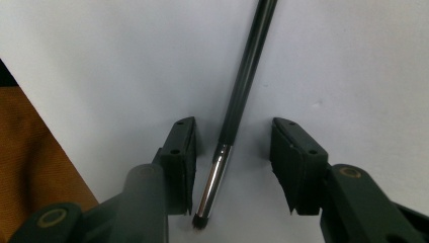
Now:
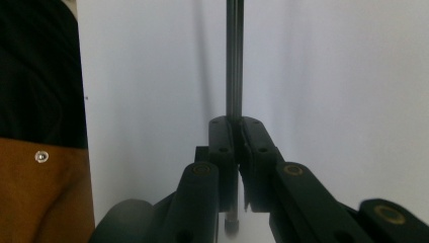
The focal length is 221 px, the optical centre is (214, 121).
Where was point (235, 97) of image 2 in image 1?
moved
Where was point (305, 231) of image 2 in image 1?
on the gripper
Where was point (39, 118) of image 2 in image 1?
out of view
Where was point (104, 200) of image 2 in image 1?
[55, 110]
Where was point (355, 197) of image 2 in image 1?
out of view
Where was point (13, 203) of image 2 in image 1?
out of view
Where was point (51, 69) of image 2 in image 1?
out of view
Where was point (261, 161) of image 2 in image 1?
on the gripper
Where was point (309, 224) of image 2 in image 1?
on the gripper
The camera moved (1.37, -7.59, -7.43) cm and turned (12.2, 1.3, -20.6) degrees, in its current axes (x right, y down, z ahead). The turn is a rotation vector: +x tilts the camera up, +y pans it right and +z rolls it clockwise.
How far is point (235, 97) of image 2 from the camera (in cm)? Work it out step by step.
In image 1: it moved, so can't triangulate
Depth by eye: about 8.8 cm
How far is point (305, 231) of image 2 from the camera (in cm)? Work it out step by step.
In image 1: it moves with the camera, so can't triangulate
Depth by eye: about 5.0 cm
